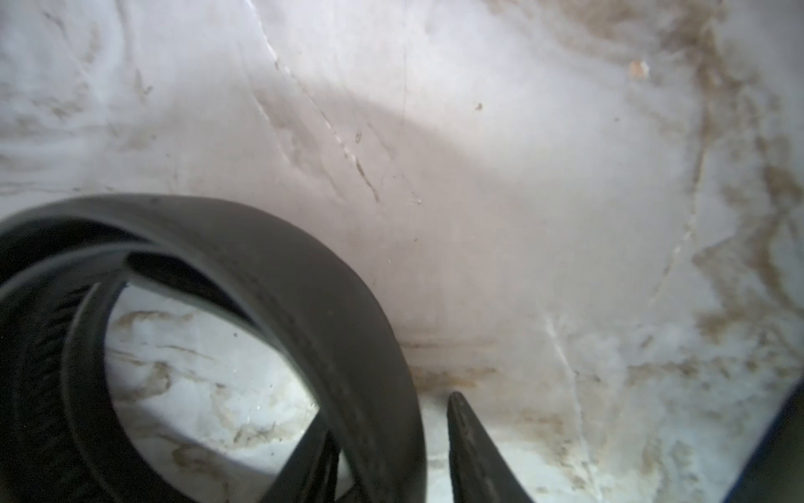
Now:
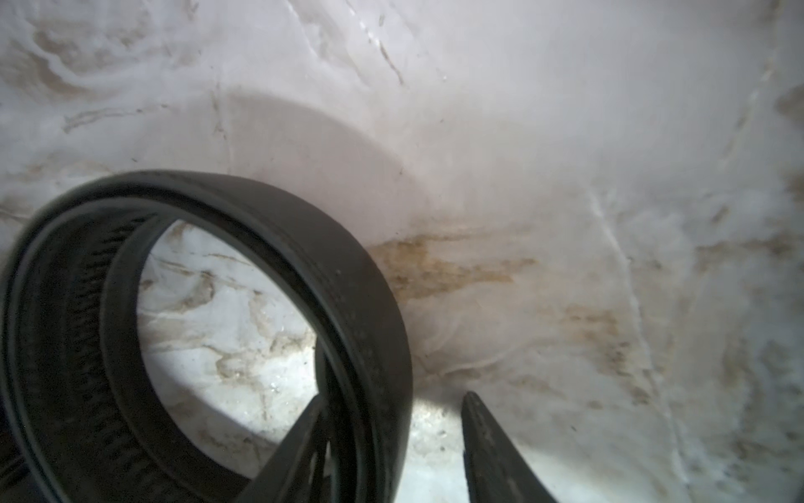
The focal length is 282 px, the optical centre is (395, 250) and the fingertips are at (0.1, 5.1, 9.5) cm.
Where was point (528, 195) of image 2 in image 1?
[492, 314]
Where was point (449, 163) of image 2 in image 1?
[422, 279]
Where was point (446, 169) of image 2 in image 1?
[418, 284]
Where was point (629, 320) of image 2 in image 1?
[572, 422]
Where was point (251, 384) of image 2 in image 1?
[213, 473]
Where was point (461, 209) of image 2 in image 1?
[432, 321]
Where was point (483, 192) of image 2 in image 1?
[451, 307]
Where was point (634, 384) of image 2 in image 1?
[574, 473]
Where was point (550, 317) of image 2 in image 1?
[507, 418]
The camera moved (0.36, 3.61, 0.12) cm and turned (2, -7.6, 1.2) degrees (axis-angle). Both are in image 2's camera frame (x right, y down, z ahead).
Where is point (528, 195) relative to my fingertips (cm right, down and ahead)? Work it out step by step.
Match in image 1: (492, 314)
Lens distortion: small
With the camera's turn undone = (492, 314) rotated by (-2, 7.6, -1.2) degrees = (539, 326)
Shift in y = 326 - 195 = 131 px
Pixels from centre = 326 - 250 = 76 px
Depth = (focal length · move down - pixels from centre · move ahead) / shift = (282 · 3.61 - 76 · 0.12) / 131 = (1018.02 - 9.12) / 131 = 1008.9 / 131 = 7.7 cm
Right of the camera = (x - centre x) · depth / focal length = (528 - 395) · 7.7 / 282 = 3.6 cm
Down from the camera = (y - centre y) · depth / focal length = (195 - 250) · 7.7 / 282 = -1.5 cm
Offset = (right, down, depth) - fingertips = (3.6, -1.5, 7.7) - (0.1, 5.1, 9.5) = (3.5, -6.6, -1.8) cm
Between the fingers? no
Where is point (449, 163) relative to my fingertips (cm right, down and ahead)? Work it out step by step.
Match in image 1: (422, 279)
Lens distortion: small
With the camera's turn undone = (422, 279) rotated by (-2, 7.6, -1.2) degrees = (461, 289)
Shift in y = 289 - 163 = 126 px
Pixels from centre = 289 - 250 = 39 px
Depth = (focal length · move down - pixels from centre · move ahead) / shift = (282 · 3.61 - 39 · 0.12) / 126 = (1018.02 - 4.68) / 126 = 1013.34 / 126 = 8.0 cm
Right of the camera ≈ 1.6 cm
Down from the camera ≈ -2.3 cm
Offset = (right, down, depth) - fingertips = (1.6, -2.3, 8.0) - (0.1, 5.1, 9.5) = (1.5, -7.4, -1.5) cm
Between the fingers? no
